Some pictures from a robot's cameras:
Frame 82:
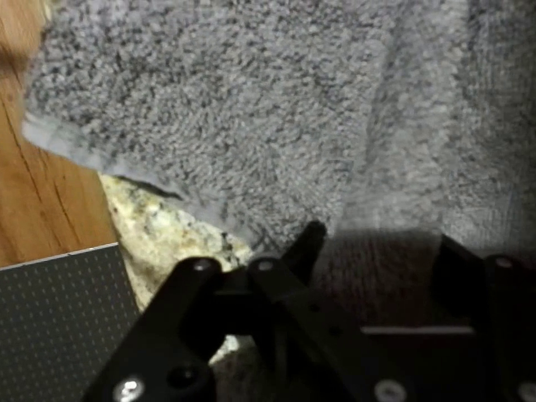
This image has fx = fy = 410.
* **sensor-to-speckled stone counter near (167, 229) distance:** 16.3 cm
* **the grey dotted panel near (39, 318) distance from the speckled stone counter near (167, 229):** 117.8 cm
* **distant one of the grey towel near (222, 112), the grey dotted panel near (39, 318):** The grey dotted panel
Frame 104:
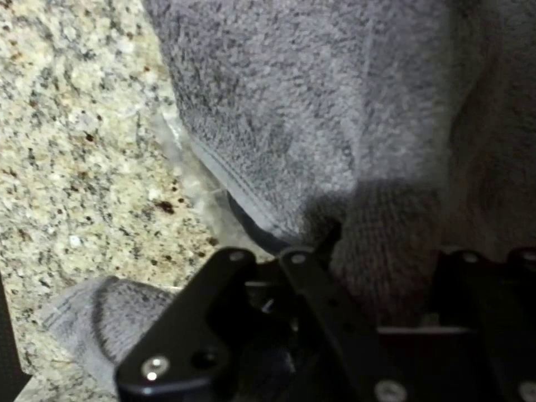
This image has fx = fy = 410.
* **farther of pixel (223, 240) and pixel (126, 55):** Pixel (223, 240)
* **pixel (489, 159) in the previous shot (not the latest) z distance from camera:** 13.2 cm
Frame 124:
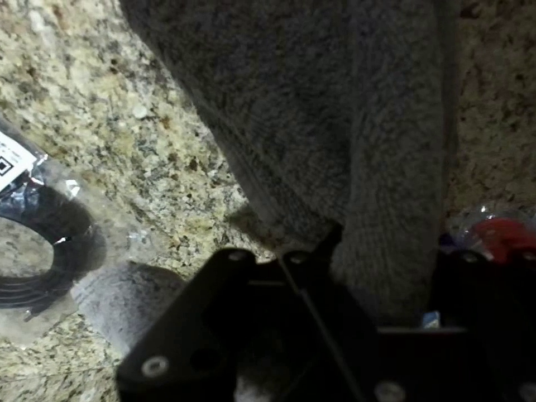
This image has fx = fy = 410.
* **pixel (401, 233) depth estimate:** 11.3 cm
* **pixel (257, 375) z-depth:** 11.0 cm
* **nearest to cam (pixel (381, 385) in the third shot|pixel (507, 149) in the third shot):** Pixel (381, 385) in the third shot
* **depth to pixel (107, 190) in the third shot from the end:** 16.3 cm
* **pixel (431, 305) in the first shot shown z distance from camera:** 12.8 cm
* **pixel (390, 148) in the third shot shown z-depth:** 11.4 cm
